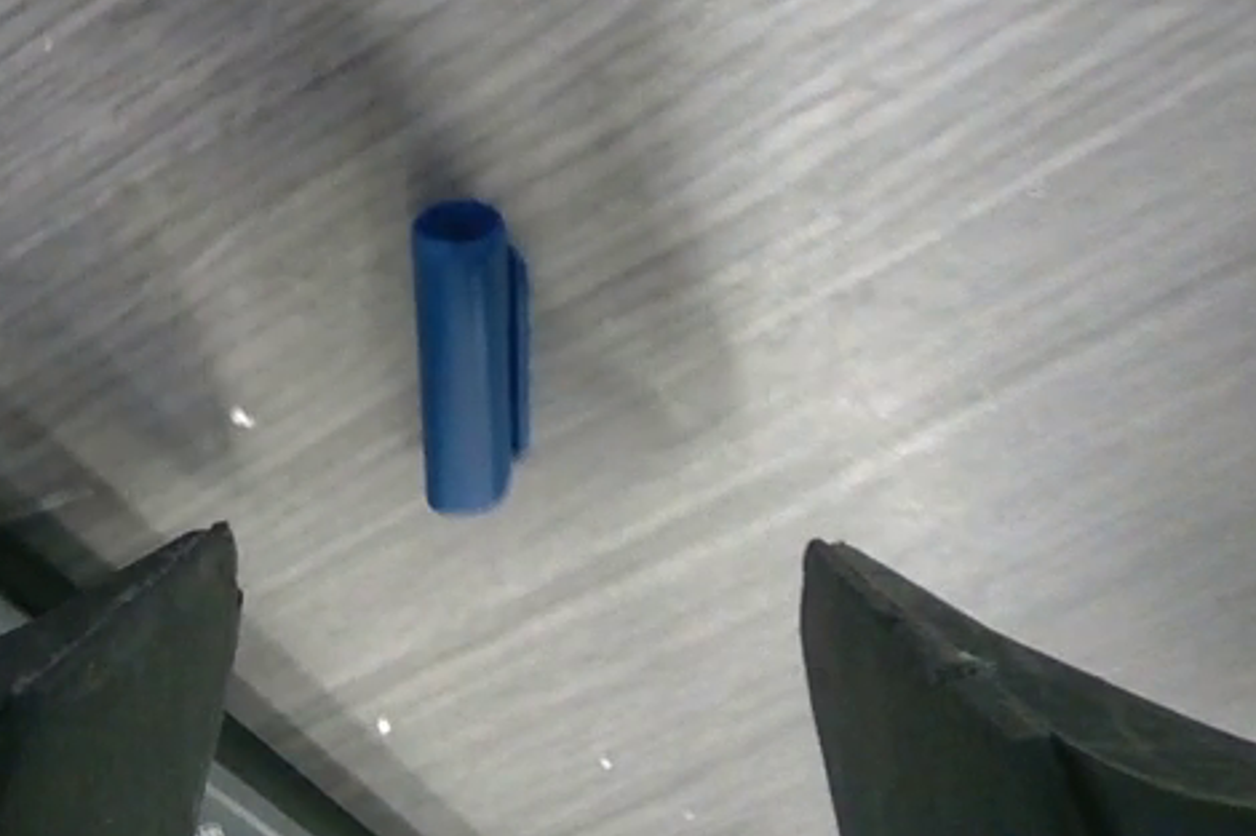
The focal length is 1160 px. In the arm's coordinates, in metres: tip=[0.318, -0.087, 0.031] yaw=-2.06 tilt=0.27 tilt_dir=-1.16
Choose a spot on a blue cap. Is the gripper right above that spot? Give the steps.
Blue cap: pixel (471, 351)
Where the gripper would land: (505, 515)
Offset right in the picture ≈ -0.003 m
Offset up in the picture ≈ 0.028 m
Picture right, in the arm's axes = (cos(yaw), sin(yaw)) = (cos(-2.06), sin(-2.06)) = (-0.470, -0.883)
Picture up, in the arm's axes = (-sin(yaw), cos(yaw)) = (0.883, -0.470)
Move = offset right × picture right + offset up × picture up = -0.003 × (-0.470, -0.883) + 0.028 × (0.883, -0.470) = (0.026, -0.011) m
New position = tip + move = (0.318, -0.087) + (0.026, -0.011) = (0.344, -0.098) m
Length of the move = √(0.026² + (-0.011)²) = 0.028 m
Lined up (within 0.02 m)? 0.028 ≥ 0.02, so no
